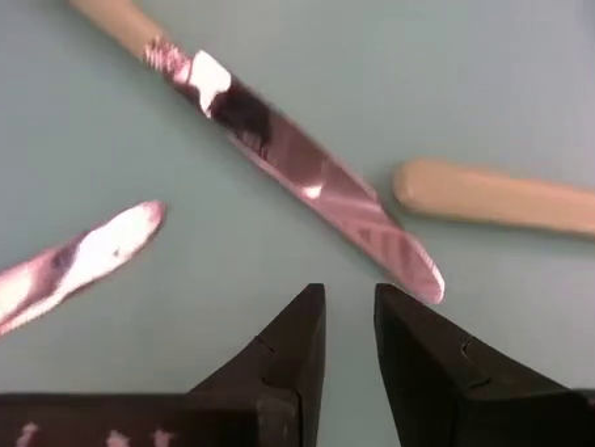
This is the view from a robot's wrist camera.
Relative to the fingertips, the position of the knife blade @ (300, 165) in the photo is higher.
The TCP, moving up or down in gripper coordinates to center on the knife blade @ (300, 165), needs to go 2.8 cm up.
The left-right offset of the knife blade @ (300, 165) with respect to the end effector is 1.6 cm to the left.
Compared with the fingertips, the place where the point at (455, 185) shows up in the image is higher.
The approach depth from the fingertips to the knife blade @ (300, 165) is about 3.9 cm.
